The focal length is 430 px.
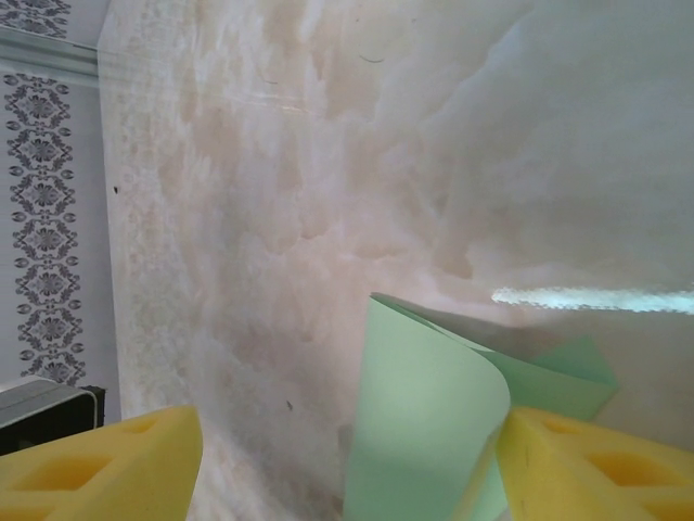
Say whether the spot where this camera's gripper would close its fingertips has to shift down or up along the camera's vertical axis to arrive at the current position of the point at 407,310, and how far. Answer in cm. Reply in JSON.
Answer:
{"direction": "up", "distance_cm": 2.1}

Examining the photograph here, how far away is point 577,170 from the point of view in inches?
3.66

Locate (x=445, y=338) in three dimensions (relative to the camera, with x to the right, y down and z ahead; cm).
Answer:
(2.8, 2.1, 12.1)

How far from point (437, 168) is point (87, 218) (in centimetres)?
55.7

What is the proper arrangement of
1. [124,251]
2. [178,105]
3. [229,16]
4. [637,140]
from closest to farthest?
[637,140]
[229,16]
[178,105]
[124,251]

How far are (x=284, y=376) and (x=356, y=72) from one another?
13.3 centimetres

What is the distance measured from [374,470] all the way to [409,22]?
0.149 m

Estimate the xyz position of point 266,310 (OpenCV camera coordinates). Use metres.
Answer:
(-0.040, 0.022, 0.208)

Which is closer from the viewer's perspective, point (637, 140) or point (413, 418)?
point (637, 140)

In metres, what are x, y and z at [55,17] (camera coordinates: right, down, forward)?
(-0.354, -0.300, 0.513)

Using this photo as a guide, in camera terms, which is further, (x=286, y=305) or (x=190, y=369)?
(x=190, y=369)

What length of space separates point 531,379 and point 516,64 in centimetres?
7.6

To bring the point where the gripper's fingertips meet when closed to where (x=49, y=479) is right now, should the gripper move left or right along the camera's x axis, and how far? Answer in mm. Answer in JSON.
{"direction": "left", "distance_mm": 49}

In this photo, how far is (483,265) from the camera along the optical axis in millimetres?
113

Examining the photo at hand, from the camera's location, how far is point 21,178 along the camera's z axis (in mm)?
500

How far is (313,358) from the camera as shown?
0.583 ft

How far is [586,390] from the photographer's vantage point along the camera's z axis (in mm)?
92

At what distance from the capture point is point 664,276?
81 millimetres

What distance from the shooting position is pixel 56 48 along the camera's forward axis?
0.523 meters

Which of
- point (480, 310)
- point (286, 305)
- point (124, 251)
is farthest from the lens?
point (124, 251)

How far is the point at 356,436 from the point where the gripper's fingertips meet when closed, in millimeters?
70

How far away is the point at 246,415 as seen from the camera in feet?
0.762

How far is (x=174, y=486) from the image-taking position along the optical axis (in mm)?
81

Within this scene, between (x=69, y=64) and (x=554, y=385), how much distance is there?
2.137 ft

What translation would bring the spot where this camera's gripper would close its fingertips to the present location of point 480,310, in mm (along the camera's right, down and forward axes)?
(35, -23, 21)

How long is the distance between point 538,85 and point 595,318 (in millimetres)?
55
